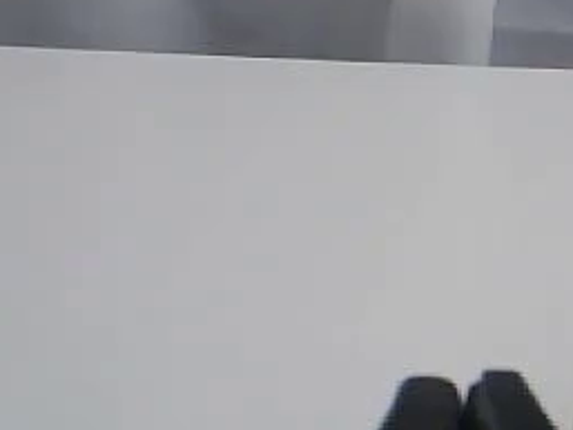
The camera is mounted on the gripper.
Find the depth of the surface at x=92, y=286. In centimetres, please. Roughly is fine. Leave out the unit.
47
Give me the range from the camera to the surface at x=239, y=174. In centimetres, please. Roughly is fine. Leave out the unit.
54
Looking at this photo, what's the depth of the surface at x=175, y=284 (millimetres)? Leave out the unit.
470
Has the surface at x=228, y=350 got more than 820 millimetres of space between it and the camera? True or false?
false
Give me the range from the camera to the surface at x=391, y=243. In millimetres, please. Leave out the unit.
488
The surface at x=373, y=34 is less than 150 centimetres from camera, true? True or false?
true
